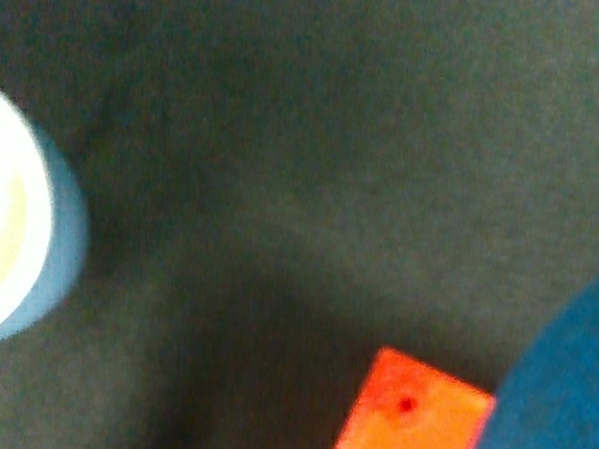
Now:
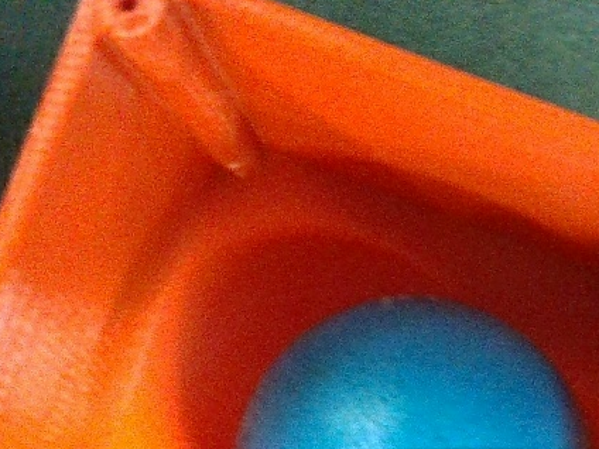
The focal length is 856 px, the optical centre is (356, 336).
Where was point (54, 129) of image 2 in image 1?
out of view
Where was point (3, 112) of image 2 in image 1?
[211, 329]
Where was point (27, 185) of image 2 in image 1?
out of view
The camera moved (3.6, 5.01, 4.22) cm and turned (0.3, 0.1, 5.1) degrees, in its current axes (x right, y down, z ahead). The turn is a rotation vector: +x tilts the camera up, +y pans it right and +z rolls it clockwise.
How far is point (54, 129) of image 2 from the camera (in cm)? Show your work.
In image 1: out of view, so can't triangulate
Depth by eye ≈ 10.4 cm
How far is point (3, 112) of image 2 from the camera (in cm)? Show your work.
In image 1: (211, 329)
Lens distortion: small
Corrected for the turn = (211, 329) rotated by (-0.3, -0.1, -5.1) degrees = (210, 346)
Shift in y = 346 − 112 = 234 px
Pixels from centre = 346 − 336 = 10 px
Depth = (focal length × move down − pixels from centre × move ahead) / shift = (856 × 5.01 − 10 × 4.22) / 234 = (4288.56 − 42.2) / 234 = 4246.36 / 234 = 18.1 cm
